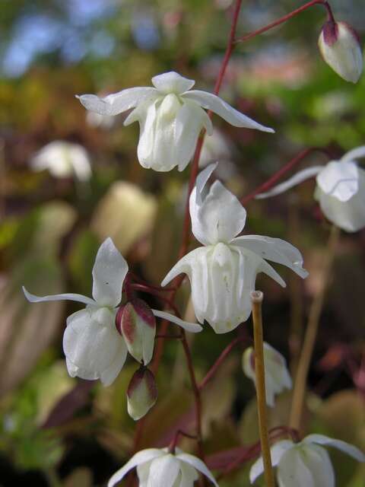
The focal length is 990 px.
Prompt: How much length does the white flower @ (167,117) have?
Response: 2.1 centimeters.

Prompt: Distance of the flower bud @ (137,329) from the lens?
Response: 9.8 centimeters.

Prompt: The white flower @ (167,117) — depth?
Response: 10.7 centimeters.

